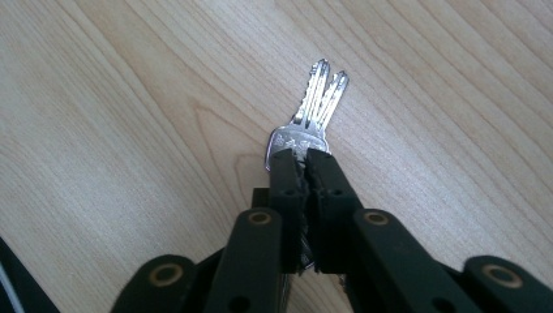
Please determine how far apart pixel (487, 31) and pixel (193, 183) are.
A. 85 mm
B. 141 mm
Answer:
B.
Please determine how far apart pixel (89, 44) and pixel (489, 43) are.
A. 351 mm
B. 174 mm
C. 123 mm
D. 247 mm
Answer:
B.
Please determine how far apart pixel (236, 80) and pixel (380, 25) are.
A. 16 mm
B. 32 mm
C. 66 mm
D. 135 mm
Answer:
C.
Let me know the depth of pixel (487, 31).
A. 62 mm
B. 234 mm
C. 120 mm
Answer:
C.
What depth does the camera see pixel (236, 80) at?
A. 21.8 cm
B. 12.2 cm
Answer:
B.
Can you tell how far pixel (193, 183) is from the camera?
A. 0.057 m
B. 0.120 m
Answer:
B.
